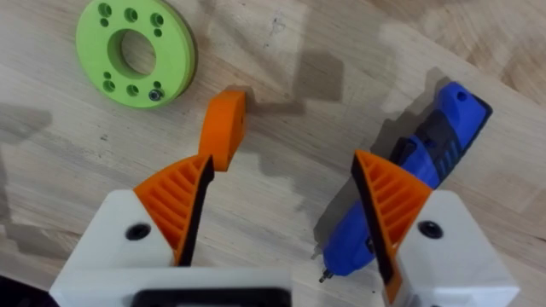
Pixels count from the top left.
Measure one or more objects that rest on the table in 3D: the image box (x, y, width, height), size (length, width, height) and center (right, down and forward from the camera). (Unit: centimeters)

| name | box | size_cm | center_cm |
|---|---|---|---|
| orange plastic part | [199, 90, 47, 81] | [3.7, 2.5, 8.6] | [-3.4, -2.6, 23.6] |

